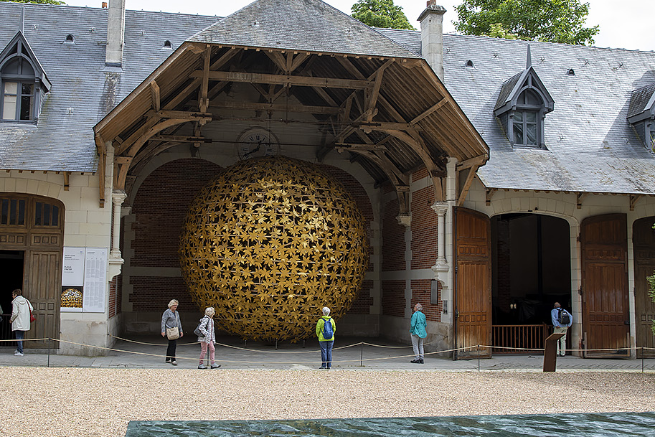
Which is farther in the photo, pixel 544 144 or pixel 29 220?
pixel 544 144

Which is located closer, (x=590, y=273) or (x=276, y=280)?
(x=276, y=280)

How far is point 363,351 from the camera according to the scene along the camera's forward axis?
14475 mm

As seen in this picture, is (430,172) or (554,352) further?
(430,172)

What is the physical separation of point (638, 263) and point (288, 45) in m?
9.45

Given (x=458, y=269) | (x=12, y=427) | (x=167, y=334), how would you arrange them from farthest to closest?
(x=458, y=269) > (x=167, y=334) > (x=12, y=427)

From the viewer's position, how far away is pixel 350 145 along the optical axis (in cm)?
1486

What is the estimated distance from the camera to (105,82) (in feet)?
46.5

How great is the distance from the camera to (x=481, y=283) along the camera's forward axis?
14058 millimetres

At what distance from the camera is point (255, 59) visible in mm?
13876

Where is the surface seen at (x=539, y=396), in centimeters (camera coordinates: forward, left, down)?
(927, -284, 239)

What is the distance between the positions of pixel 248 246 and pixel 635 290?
869 centimetres

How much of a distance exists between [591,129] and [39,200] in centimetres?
1251

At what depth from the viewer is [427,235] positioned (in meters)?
14.4

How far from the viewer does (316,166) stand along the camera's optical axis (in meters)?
16.6

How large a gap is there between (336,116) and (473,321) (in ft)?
18.2

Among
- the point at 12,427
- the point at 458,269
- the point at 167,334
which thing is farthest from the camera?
the point at 458,269

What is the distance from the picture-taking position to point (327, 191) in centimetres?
1361

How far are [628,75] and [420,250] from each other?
26.7ft

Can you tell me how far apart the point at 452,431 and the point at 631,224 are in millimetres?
10225

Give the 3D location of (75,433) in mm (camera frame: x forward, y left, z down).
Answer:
(6286, 2409, 2058)

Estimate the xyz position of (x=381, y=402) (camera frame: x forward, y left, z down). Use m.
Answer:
(8.52, -0.67, 2.31)

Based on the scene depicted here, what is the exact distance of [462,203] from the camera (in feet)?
45.8
